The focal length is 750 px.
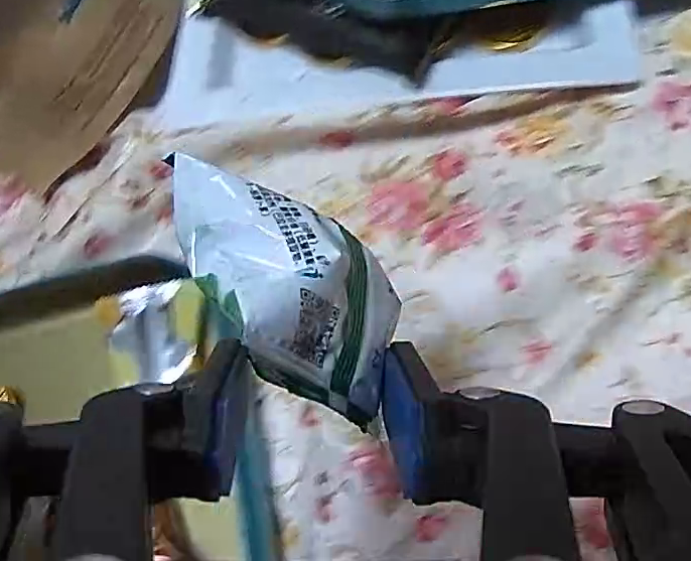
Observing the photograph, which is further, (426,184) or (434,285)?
(426,184)

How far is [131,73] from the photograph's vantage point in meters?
0.37

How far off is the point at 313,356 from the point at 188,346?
8.10 inches

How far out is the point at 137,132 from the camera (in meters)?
0.37

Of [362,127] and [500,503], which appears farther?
[362,127]

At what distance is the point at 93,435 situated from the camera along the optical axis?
0.08 meters

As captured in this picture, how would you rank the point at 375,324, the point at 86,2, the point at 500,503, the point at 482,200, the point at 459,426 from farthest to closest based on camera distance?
the point at 86,2 > the point at 482,200 > the point at 375,324 > the point at 459,426 > the point at 500,503

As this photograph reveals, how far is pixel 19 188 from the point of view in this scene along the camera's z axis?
0.40m

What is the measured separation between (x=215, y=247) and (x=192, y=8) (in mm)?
297

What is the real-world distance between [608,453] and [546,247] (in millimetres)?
209

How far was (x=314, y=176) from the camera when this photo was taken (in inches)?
13.67

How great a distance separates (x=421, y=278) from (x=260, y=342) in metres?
0.18

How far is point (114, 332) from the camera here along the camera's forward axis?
0.33 metres

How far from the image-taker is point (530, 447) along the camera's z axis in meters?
0.08

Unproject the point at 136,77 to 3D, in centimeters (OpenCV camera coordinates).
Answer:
(-11.0, -10.5, 37.3)

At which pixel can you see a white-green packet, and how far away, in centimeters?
(289, 291), 12.6 centimeters

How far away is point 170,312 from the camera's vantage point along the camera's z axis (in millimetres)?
333

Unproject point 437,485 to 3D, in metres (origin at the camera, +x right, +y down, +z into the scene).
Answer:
(0.013, 0.029, 0.101)
